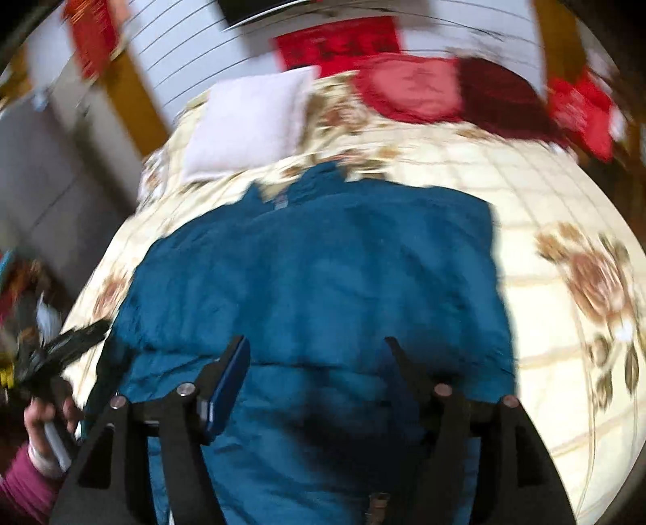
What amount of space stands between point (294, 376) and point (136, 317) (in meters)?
0.262

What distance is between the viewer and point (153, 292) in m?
0.284

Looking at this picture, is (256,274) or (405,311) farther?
(256,274)

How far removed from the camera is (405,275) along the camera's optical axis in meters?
0.195

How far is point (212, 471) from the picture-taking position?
0.153 meters

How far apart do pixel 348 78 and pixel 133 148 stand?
1.245 metres

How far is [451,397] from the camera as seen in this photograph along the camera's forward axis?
6.6cm

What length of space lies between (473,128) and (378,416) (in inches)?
31.99

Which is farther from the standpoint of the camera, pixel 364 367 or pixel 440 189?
pixel 440 189

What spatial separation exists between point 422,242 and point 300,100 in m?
0.655

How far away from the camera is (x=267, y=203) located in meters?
0.400

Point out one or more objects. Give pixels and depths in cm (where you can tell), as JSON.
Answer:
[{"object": "grey cabinet", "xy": [45, 170]}, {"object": "jacket", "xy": [323, 275], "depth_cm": 21.3}]

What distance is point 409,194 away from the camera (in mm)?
225

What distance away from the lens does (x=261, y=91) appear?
588mm

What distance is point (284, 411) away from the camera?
0.176 metres

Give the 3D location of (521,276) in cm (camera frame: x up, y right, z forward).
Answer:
(0.0, 23.8, 20.7)

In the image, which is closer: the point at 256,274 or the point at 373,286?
the point at 373,286

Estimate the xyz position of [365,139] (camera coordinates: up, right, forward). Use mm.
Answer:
(399, 158, 634)
